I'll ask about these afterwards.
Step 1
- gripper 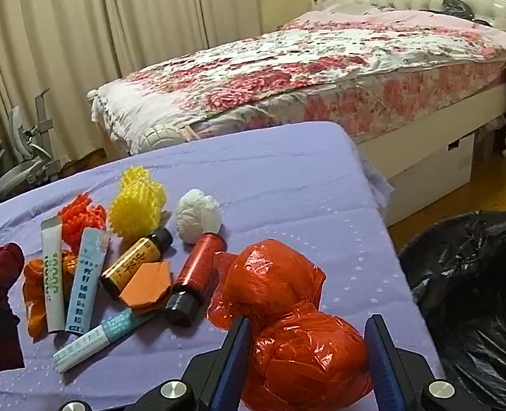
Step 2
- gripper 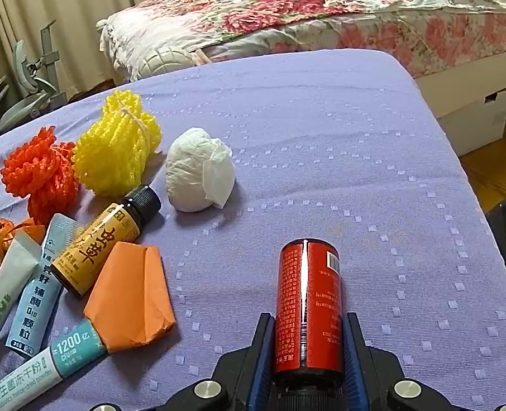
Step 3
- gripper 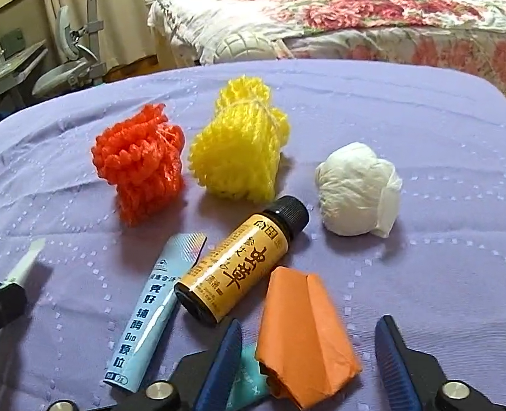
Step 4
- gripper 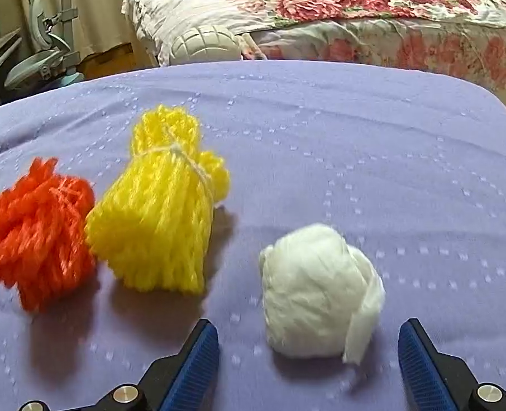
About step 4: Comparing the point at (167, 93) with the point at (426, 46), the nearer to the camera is the point at (167, 93).
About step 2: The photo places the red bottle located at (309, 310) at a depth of 10.5cm.
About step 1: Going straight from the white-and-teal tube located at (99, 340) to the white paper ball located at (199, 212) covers 12.6cm.
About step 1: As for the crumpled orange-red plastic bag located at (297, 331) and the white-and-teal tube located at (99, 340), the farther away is the white-and-teal tube.
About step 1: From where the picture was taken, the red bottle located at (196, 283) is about 21.9cm away.
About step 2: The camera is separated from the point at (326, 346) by 9.7cm.
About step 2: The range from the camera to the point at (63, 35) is 213.3cm.
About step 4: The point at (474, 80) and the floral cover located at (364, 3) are 35.5cm apart.
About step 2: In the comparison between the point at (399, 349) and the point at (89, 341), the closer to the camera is the point at (399, 349).
